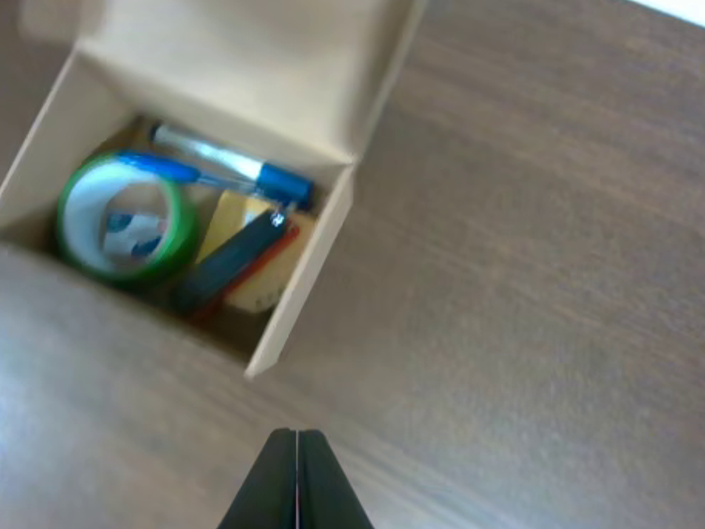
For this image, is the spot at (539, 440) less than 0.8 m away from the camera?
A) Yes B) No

A

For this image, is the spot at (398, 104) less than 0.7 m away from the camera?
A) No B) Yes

B

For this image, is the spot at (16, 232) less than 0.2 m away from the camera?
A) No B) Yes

A

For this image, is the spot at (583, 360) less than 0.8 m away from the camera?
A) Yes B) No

A

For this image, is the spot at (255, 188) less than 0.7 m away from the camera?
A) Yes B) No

A

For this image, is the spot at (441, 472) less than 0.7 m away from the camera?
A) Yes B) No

A

